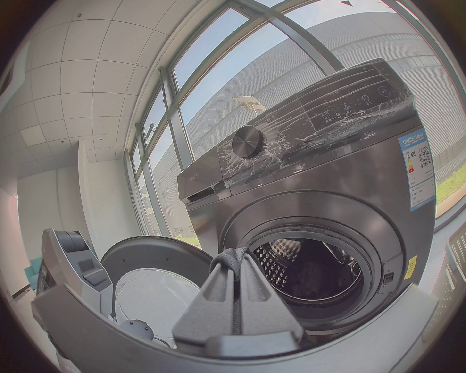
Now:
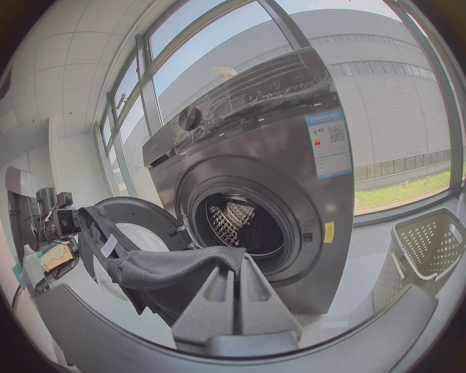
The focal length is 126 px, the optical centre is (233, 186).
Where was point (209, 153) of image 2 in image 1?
[278, 188]
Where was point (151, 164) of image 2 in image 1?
[189, 198]
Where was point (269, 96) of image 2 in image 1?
[362, 112]
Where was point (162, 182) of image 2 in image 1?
[204, 221]
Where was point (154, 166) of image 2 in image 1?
[194, 201]
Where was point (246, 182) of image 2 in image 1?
[329, 225]
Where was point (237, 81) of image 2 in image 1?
[312, 94]
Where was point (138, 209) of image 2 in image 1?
[174, 254]
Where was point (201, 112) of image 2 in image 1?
[264, 134]
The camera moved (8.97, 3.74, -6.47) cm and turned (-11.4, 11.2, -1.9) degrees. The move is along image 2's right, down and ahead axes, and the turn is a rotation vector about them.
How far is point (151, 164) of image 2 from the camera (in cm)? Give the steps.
Same point in image 1: (189, 198)
Lens distortion: too large to triangulate
Estimated depth ≈ 39.5 cm
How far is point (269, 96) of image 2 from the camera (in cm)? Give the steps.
Same point in image 1: (362, 112)
Lens distortion: too large to triangulate
Estimated depth ≈ 18.0 cm
